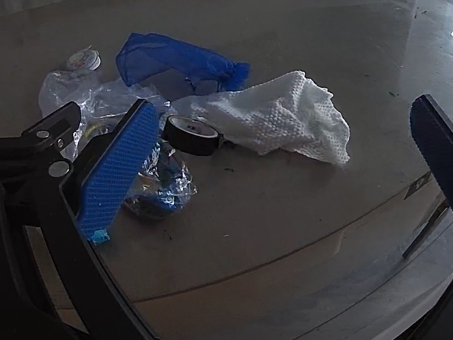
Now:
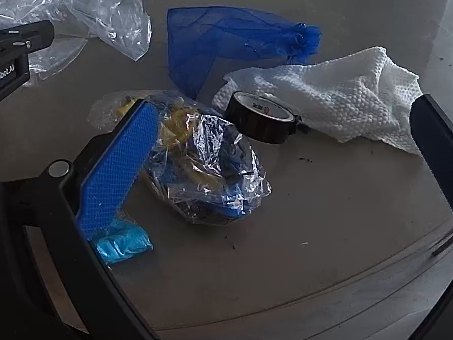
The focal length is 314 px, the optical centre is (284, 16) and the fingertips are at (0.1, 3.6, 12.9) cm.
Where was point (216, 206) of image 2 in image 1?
[153, 200]
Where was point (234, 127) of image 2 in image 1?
[168, 143]
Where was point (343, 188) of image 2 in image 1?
[260, 192]
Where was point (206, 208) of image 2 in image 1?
[146, 202]
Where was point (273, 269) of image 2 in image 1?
[201, 254]
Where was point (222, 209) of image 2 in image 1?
[158, 203]
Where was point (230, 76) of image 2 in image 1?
[172, 103]
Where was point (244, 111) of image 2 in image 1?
[177, 131]
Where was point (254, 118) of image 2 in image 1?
[184, 136]
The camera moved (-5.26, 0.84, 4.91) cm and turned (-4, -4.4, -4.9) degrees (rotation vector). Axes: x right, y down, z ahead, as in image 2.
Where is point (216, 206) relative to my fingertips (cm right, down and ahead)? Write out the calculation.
In image 1: (153, 200)
Lens distortion: too large to triangulate
Depth by eye ≈ 14.2 cm
Right of the camera ≈ -3.6 cm
Down from the camera ≈ 10.1 cm
From the fingertips = (right, down, depth) − fingertips = (-3.6, 10.1, 14.2) − (0.1, 3.6, 12.9) = (-3.7, 6.5, 1.3) cm
Is that point where the fingertips would close? no
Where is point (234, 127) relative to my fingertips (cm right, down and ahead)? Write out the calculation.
In image 1: (168, 143)
Lens distortion: too large to triangulate
Depth by eye ≈ 19.0 cm
Right of the camera ≈ -3.2 cm
Down from the camera ≈ 7.1 cm
From the fingertips = (right, down, depth) − fingertips = (-3.2, 7.1, 19.0) − (0.1, 3.6, 12.9) = (-3.3, 3.5, 6.1) cm
Is that point where the fingertips would close? no
